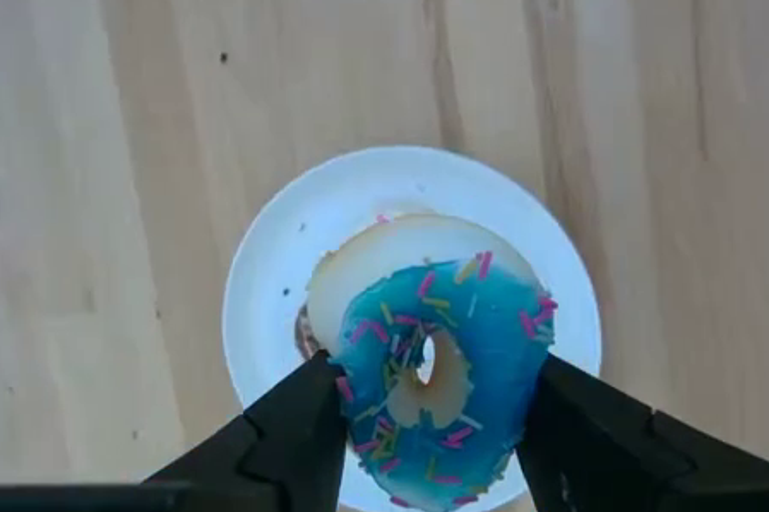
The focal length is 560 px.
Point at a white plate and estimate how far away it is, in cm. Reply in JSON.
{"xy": [398, 178], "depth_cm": 28.2}
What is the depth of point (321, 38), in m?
0.292
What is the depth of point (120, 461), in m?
0.362
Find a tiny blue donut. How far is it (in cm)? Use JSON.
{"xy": [425, 279], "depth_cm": 8.9}
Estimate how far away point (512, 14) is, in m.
0.268
